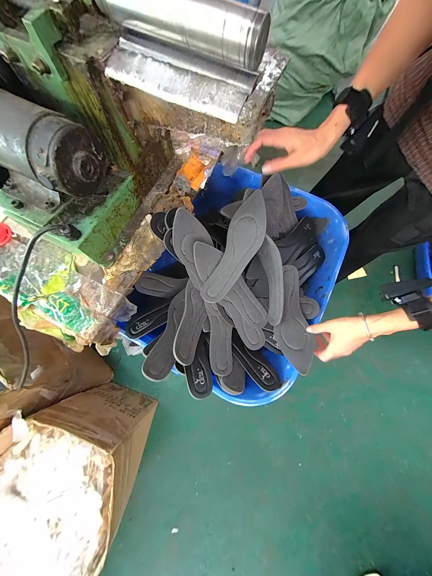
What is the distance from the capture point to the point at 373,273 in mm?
1122

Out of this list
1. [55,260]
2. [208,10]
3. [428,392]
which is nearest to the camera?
[208,10]

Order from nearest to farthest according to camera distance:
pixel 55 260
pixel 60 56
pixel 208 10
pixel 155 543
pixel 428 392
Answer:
pixel 208 10 < pixel 60 56 < pixel 55 260 < pixel 155 543 < pixel 428 392

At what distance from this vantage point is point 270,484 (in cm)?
80.2

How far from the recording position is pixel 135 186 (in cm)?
38.2

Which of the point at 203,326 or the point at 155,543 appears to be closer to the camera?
the point at 203,326

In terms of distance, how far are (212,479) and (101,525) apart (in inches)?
19.16

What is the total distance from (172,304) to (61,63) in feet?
1.32

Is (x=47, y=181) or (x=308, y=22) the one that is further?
(x=308, y=22)

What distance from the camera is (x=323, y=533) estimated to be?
0.81 metres

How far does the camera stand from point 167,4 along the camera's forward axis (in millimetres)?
191

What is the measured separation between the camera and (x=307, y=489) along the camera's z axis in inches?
33.58

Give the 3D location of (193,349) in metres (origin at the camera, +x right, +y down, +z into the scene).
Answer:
(-0.047, 0.128, 0.420)

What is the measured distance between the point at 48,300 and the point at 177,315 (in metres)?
0.24

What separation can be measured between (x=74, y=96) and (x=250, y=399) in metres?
0.57

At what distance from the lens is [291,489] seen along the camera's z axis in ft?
2.75

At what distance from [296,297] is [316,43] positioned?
1.48 meters

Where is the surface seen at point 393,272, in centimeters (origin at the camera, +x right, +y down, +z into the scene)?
(96.7, -8.2, 109.3)

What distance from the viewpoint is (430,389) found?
937 mm

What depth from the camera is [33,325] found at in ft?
1.30

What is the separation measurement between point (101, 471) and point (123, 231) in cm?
62.3

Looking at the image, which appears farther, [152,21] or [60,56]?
[60,56]

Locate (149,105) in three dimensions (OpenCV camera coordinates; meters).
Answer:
(-0.090, -0.245, 0.270)
